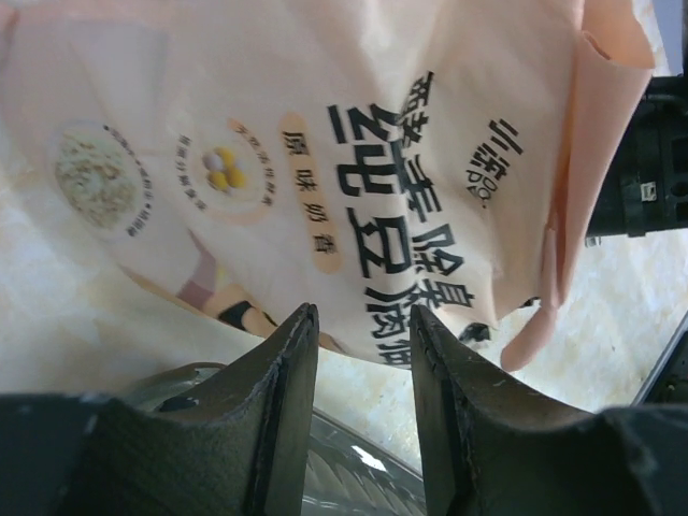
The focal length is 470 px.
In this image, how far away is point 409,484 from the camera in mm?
261

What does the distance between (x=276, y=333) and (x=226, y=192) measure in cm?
7.1

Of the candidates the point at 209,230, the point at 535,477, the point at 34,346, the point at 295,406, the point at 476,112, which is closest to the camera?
the point at 535,477

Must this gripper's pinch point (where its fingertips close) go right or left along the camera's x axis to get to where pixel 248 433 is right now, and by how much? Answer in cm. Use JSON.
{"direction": "left", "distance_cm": 1.9}

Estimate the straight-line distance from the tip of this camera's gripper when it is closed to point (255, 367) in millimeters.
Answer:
60

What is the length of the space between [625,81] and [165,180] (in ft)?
0.521

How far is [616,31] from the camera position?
129mm

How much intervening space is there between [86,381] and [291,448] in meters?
0.196

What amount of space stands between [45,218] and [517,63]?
0.223 metres

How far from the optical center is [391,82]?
0.447ft

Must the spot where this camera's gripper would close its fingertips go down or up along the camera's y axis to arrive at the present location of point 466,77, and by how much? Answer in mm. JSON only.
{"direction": "up", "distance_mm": 77}

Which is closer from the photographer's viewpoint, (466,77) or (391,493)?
(466,77)

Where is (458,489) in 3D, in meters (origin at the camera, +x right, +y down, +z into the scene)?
(0.018, 0.036, 0.071)

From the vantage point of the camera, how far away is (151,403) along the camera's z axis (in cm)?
19.0

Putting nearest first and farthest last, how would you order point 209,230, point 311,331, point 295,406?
point 295,406 < point 311,331 < point 209,230

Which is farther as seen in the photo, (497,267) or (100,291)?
(100,291)

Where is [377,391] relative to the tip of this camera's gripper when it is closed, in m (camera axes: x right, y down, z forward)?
(0.019, 0.079, 0.191)

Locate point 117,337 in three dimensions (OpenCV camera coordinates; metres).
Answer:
(-0.120, 0.042, 0.250)

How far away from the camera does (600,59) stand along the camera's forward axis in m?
0.130

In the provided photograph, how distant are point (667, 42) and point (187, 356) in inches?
25.21

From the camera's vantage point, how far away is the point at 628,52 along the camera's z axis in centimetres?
13.0

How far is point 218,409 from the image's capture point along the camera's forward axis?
2.81 inches

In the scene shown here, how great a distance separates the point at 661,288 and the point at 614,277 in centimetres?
11.2

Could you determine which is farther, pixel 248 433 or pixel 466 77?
pixel 466 77

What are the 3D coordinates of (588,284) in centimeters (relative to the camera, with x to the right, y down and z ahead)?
(25.7, 2.8, 47.6)

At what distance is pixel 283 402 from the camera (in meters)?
0.085

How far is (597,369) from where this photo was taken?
49.1 centimetres
